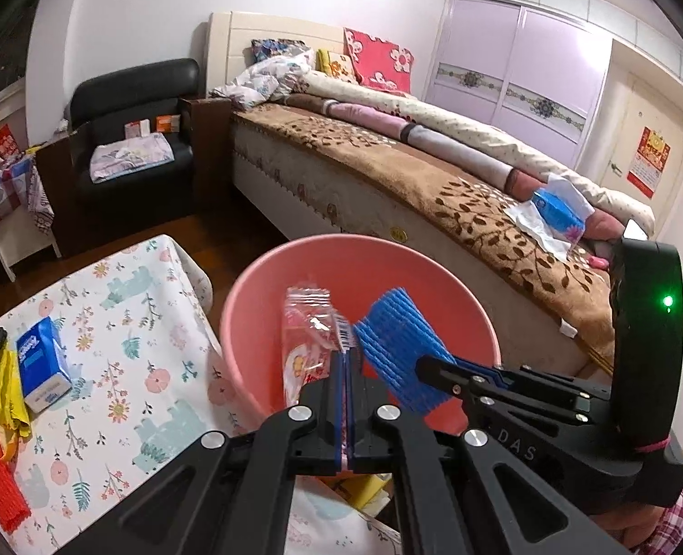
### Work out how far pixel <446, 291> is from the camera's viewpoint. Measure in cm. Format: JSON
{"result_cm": 27.0}

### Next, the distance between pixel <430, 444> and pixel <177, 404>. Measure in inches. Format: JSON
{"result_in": 7.0}

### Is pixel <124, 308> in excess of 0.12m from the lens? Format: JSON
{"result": true}

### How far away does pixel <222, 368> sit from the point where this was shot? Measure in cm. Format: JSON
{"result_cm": 18.4}

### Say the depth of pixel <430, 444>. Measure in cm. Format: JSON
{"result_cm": 6.1}

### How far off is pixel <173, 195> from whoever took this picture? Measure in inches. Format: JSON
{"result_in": 40.6}

